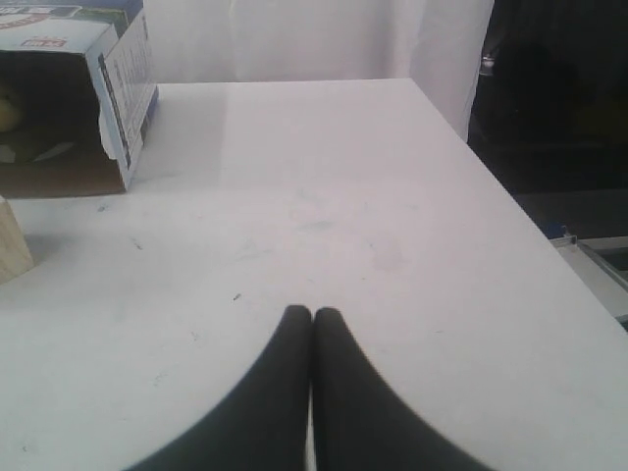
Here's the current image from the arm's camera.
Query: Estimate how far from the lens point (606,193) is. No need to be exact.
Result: 212 centimetres.
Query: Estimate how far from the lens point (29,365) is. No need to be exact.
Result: 30 centimetres.
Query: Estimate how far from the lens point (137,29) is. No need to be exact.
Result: 56 centimetres.
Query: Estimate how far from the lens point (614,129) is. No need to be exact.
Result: 210 centimetres.
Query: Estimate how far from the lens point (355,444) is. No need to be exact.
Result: 6 centimetres.
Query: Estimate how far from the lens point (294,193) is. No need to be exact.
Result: 48 centimetres.
